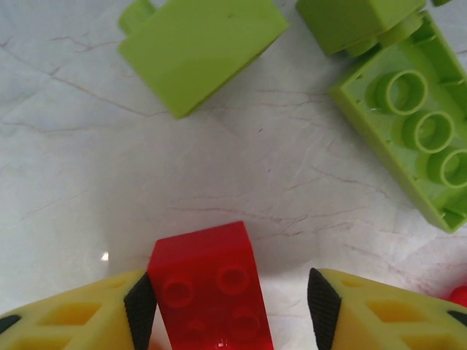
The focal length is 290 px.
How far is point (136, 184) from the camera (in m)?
0.095
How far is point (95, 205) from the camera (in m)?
0.096
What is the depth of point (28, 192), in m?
0.093
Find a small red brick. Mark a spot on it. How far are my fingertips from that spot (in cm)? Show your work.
Where the fingertips would meet: pixel (231, 284), depth ≈ 9.3 cm
Small red brick: pixel (211, 288), depth ≈ 8.4 cm
Forward = object depth - fingertip depth = 8.4 - 9.3 = -0.9 cm
Right of the fingertips ≈ -0.6 cm
Down from the fingertips ≈ -0.2 cm
Distance = √(forward² + right² + down²) = √((-0.9)² + (-0.6)² + (-0.2)²) = 1.1 cm
